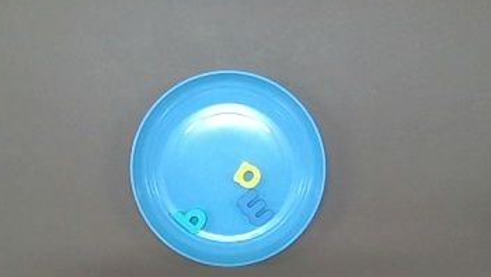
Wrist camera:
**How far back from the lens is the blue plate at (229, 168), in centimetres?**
The blue plate at (229, 168) sits about 56.7cm away.

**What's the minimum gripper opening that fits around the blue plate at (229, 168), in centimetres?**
Just about 19.6cm.

